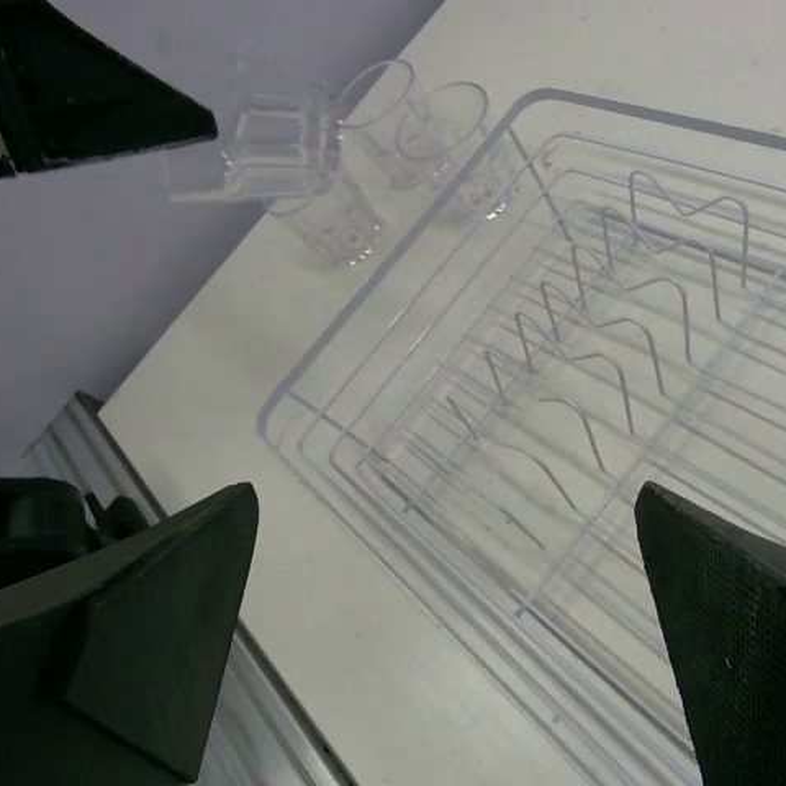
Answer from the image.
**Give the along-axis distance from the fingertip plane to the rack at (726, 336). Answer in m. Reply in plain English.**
Counting only the direction the gripper points, the rack at (726, 336) is ahead of the jaw tips by 0.220 meters.

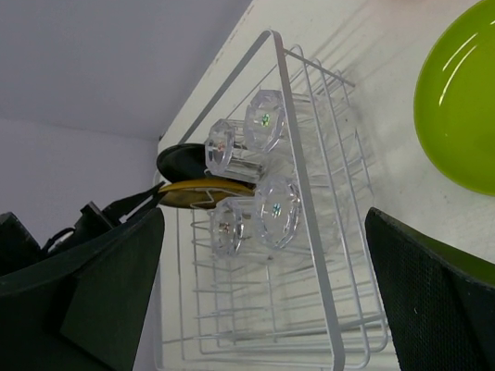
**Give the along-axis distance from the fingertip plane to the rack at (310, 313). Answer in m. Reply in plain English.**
Counting only the direction the gripper points, the rack at (310, 313) is ahead of the jaw tips by 0.046 meters.

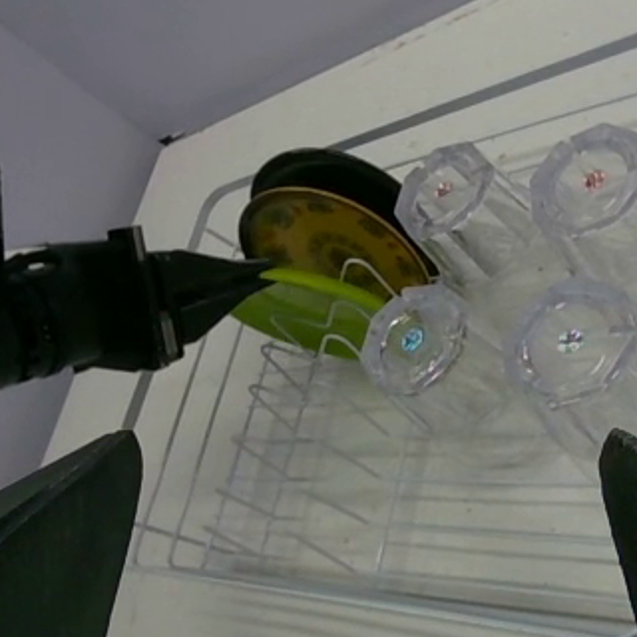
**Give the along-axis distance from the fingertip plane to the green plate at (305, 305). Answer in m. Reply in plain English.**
Counting only the direction the gripper points, the green plate at (305, 305) is ahead of the jaw tips by 0.261 meters.

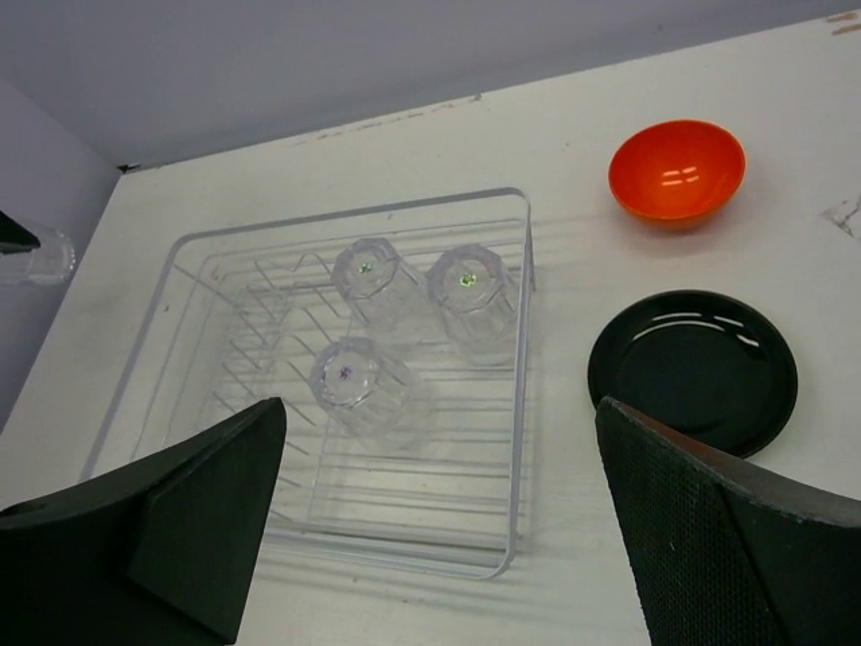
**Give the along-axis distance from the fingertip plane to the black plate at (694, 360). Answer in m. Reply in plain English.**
Counting only the direction the gripper points, the black plate at (694, 360) is ahead of the jaw tips by 0.177 meters.

